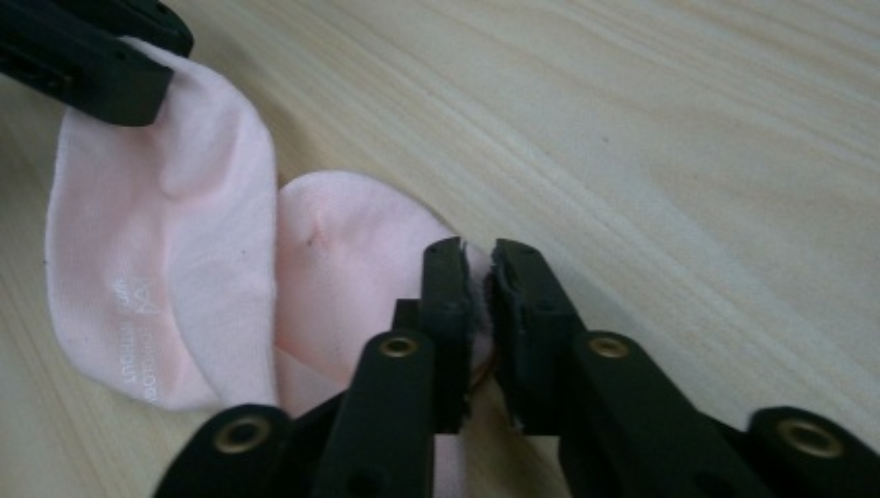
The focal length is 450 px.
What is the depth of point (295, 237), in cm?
10.4
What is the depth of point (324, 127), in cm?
14.5
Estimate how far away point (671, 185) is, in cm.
11.6
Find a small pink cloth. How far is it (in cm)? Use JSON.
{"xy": [221, 306], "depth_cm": 9.7}
